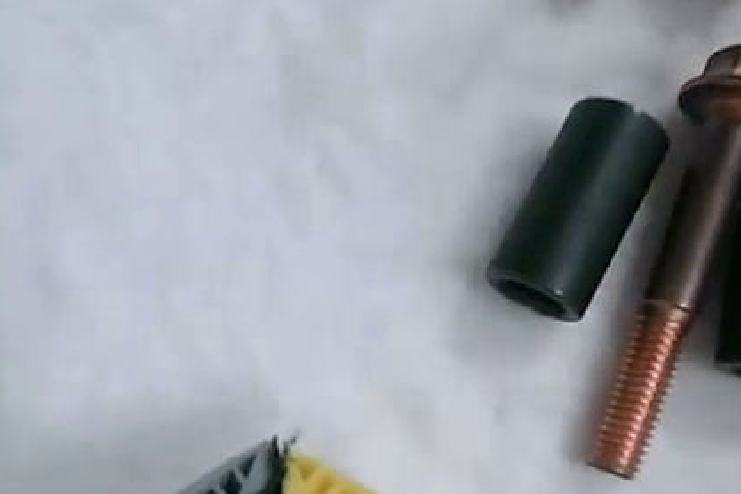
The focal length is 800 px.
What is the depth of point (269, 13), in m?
0.156
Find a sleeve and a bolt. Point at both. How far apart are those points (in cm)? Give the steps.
Sleeve: at (580, 205), depth ≈ 13.3 cm
Bolt: at (692, 253), depth ≈ 13.5 cm
Difference across the image ≈ 2.1 cm
Depth difference = 13.5 - 13.3 = 0.2 cm
Straight-line distance = √(difference across the image² + depth difference²) = √(2.1² + 0.2²) = 2.1 cm
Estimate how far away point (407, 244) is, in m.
0.148
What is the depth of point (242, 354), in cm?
14.6
